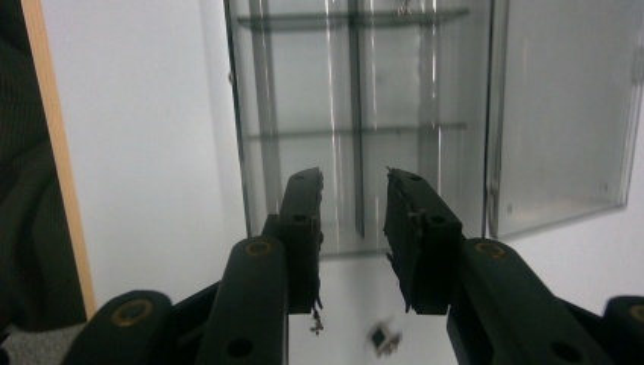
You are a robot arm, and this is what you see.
**Question:** what depth is the spot at pixel (x=640, y=195) at
[A] 7.1cm
[B] 22.7cm
[C] 12.7cm
**Answer:** [B] 22.7cm

**Question:** what depth is the spot at pixel (x=553, y=25) at
[A] 19.7cm
[B] 41.5cm
**Answer:** [A] 19.7cm

**Question:** what depth is the spot at pixel (x=497, y=247) at
[A] 2.5cm
[B] 3.6cm
[C] 5.1cm
[D] 7.3cm
**Answer:** [D] 7.3cm

